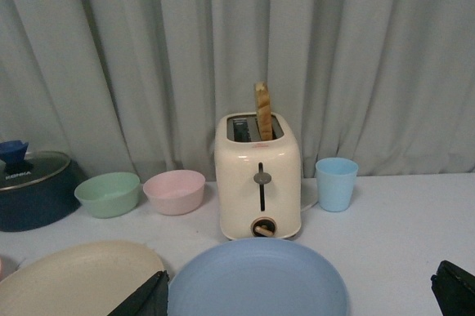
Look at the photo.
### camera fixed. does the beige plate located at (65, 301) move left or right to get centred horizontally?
right

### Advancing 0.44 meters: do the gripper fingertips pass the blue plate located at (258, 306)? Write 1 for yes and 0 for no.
1

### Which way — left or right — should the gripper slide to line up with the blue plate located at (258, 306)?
left

